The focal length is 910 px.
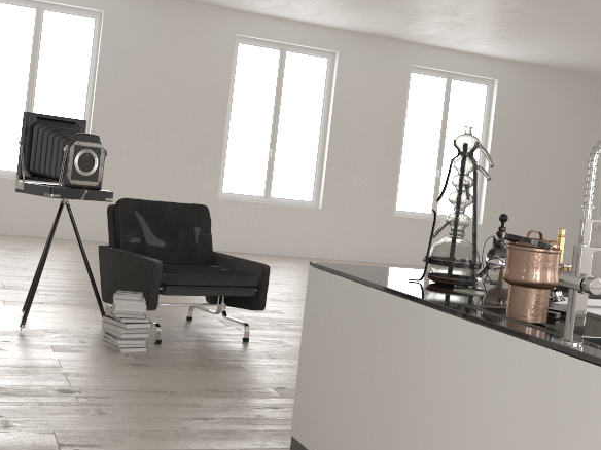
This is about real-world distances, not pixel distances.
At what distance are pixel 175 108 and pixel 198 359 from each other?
8576mm

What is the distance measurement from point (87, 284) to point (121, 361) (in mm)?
3484

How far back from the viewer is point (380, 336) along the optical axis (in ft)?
11.1

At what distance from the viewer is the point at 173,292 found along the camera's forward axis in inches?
252

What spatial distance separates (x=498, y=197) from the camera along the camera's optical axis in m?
16.3

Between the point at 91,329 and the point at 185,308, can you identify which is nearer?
the point at 91,329

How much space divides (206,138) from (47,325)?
25.9 ft

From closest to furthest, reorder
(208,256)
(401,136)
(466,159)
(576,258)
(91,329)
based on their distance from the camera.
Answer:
(576,258) < (466,159) < (91,329) < (208,256) < (401,136)

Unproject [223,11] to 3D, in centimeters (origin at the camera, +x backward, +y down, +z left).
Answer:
(-1425, -336, 120)

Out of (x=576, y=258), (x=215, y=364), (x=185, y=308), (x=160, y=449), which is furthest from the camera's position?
(x=185, y=308)

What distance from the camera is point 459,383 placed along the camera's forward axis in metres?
2.83

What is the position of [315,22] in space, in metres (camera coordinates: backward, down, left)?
(-14.53, -3.27, -0.24)

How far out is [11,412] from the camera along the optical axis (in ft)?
14.5

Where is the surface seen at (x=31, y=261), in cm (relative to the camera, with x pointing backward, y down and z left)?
(-1048, 41, 304)

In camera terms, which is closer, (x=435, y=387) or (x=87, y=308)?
(x=435, y=387)

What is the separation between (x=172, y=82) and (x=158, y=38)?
0.70m

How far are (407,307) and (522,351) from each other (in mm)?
707

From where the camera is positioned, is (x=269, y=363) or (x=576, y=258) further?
(x=269, y=363)

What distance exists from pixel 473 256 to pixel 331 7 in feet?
33.2

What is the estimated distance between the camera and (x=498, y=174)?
16258 millimetres

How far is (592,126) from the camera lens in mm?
16902

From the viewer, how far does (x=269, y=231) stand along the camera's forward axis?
14819mm

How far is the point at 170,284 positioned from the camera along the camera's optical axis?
6385 millimetres
